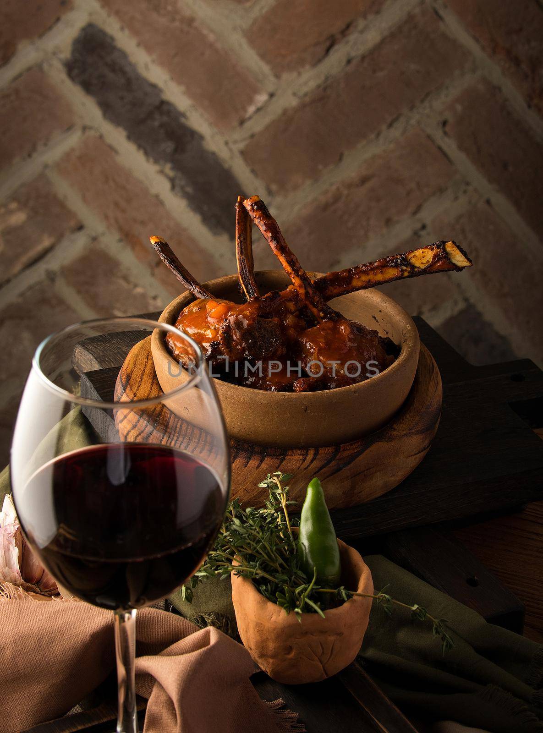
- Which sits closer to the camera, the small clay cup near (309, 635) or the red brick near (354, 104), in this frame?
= small clay cup
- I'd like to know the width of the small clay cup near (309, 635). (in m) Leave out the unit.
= 0.060
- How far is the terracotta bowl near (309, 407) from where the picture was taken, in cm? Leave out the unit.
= 60.9
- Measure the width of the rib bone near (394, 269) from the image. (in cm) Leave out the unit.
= 1.4
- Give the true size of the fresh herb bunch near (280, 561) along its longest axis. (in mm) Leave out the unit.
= 122
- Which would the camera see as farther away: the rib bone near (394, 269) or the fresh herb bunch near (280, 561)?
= rib bone
